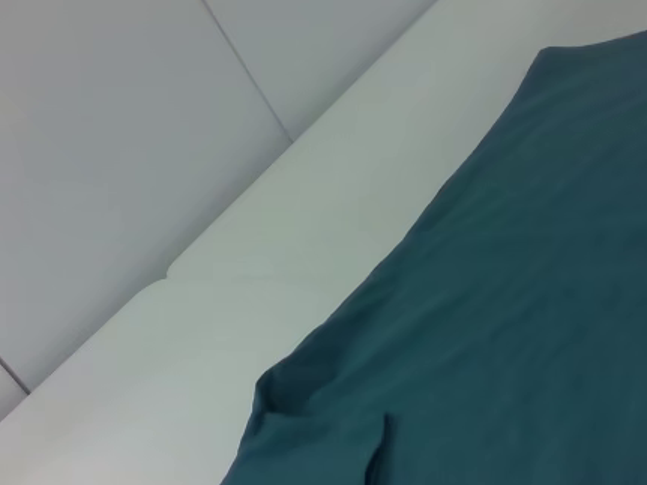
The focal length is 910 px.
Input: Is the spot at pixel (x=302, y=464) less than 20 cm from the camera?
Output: nope
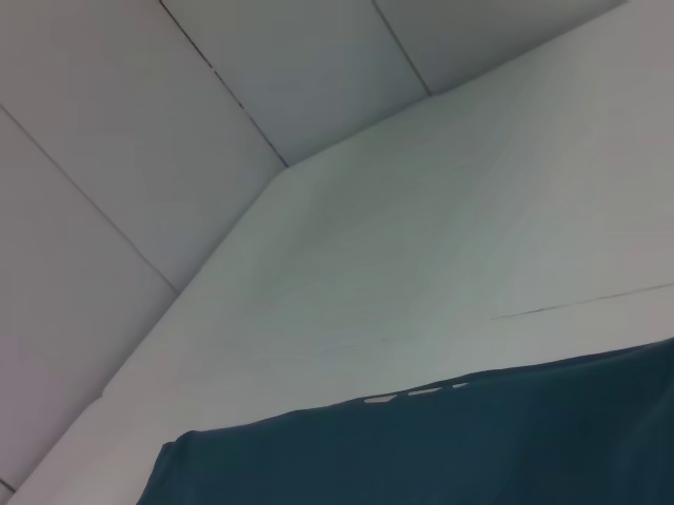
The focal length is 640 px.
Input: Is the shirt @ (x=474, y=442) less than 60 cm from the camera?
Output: yep
